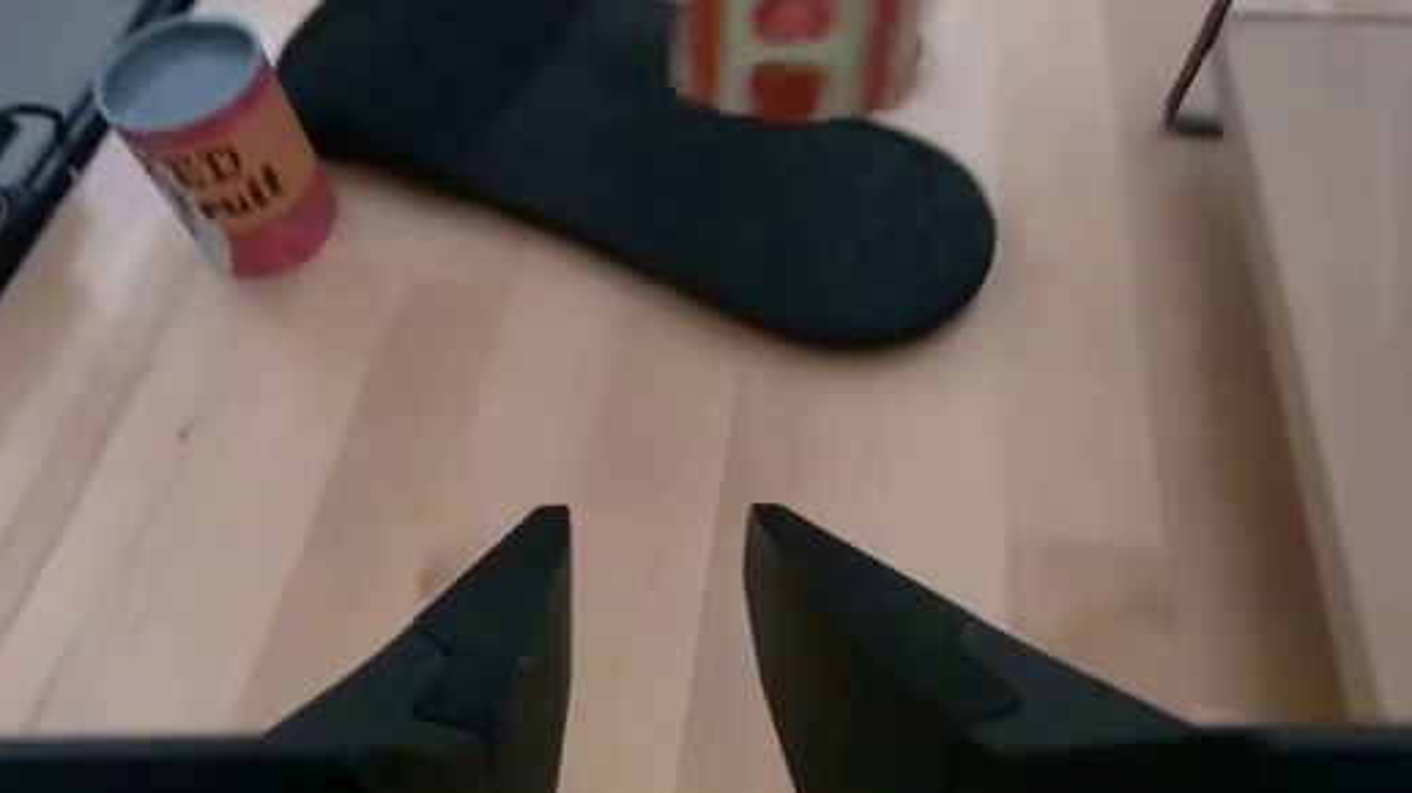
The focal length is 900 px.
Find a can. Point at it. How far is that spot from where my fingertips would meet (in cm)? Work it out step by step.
Where the fingertips would meet: at (670, 559), depth ≈ 10.9 cm
Can: at (195, 108), depth ≈ 32.5 cm
Ahead = object depth - fingertip depth = 32.5 - 10.9 = 21.6 cm
Right of the fingertips ≈ -15.2 cm
Down from the fingertips ≈ -12.8 cm
Straight-line distance = √(ahead² + right² + down²) = √(21.6² + (-15.2)² + (-12.8)²) = 29.4 cm
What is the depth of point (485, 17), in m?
0.42
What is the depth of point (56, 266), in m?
0.40
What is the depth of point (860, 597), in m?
0.08
